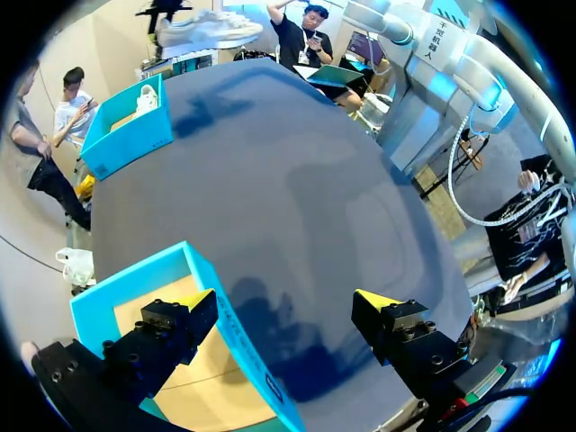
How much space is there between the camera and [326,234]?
0.424 meters

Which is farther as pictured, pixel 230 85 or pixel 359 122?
pixel 359 122

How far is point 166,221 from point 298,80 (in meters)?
0.850

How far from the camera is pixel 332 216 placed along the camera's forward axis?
1.461 ft

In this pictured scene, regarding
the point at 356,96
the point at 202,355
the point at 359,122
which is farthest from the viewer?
the point at 359,122

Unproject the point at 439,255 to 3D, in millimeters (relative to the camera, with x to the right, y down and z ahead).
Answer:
(482, 110, 448)

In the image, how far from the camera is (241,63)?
0.805 meters

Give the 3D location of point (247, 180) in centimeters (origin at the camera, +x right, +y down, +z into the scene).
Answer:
(-9.4, -9.8, 45.5)

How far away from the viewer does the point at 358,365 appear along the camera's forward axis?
0.302m

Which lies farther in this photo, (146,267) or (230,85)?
(230,85)

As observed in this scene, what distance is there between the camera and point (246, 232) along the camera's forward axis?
15.70 inches

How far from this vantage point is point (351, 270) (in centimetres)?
39.5

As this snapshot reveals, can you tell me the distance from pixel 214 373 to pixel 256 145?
0.574 meters

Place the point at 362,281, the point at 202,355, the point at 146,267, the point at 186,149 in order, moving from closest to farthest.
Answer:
the point at 146,267, the point at 202,355, the point at 362,281, the point at 186,149

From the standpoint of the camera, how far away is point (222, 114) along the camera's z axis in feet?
1.834

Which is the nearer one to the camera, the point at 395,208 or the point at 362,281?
the point at 362,281

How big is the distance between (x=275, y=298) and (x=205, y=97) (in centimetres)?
76.2

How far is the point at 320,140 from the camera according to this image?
1.824ft

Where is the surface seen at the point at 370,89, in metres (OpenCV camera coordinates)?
(1.217, -1.893, 2.081)

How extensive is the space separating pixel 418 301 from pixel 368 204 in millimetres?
300

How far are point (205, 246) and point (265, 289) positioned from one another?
0.500 feet

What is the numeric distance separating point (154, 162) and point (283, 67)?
86.3cm

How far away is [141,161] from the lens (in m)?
0.440
